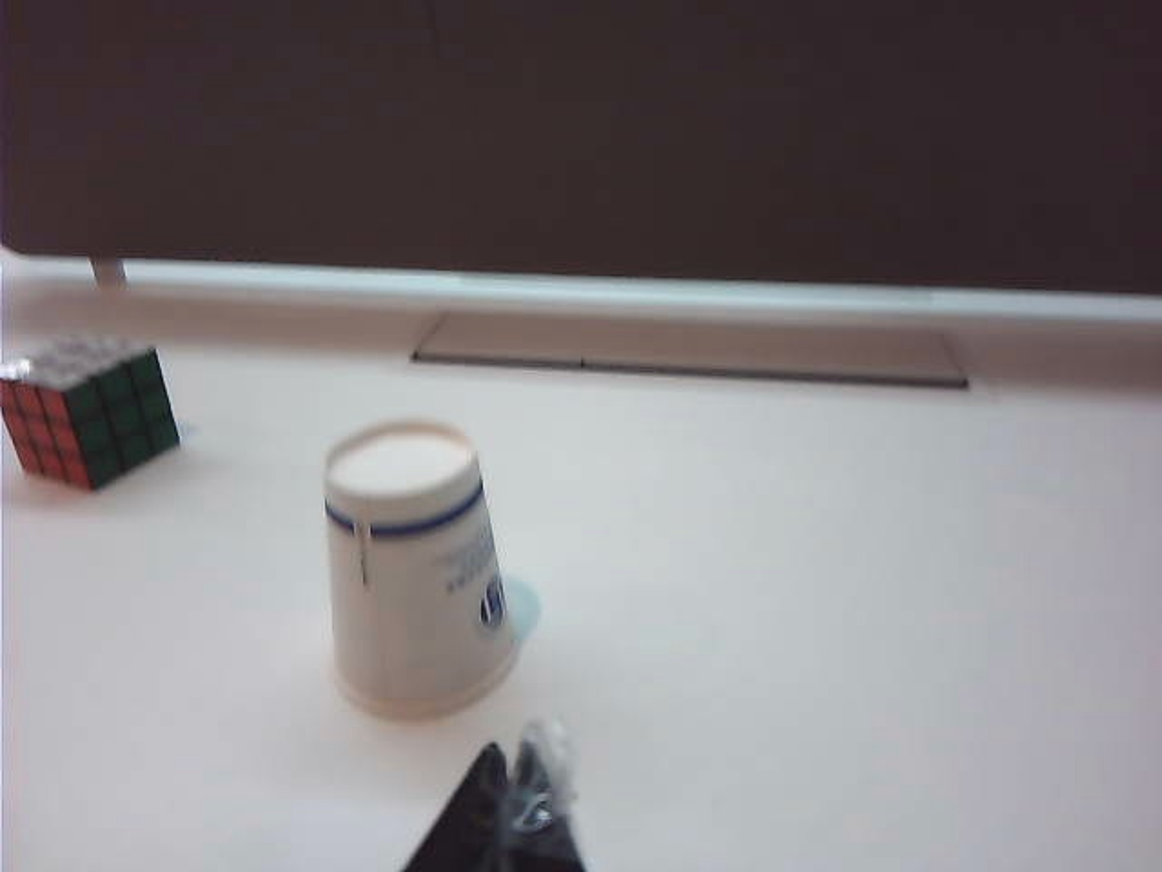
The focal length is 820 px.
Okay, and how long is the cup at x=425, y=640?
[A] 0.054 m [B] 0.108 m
B
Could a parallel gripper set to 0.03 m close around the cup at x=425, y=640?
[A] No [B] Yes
A
